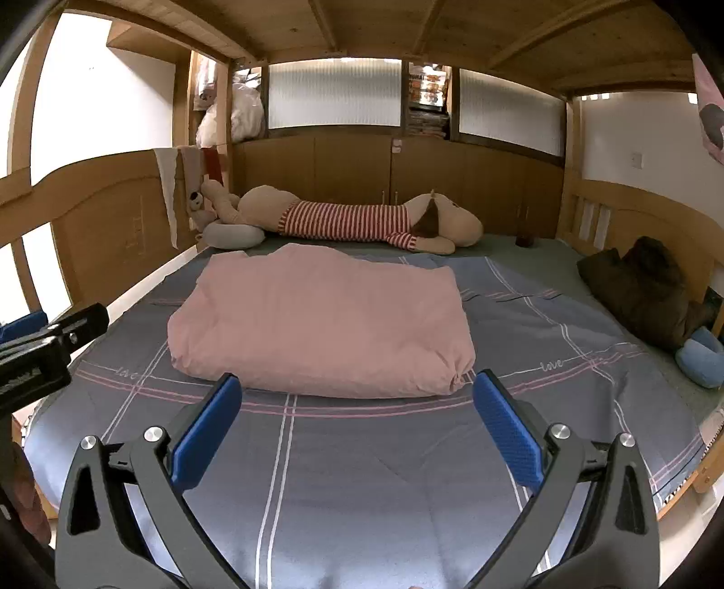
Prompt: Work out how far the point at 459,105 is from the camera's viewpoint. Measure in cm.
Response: 113.1

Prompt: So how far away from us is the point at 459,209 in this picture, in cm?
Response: 107.0

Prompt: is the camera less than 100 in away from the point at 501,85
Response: yes

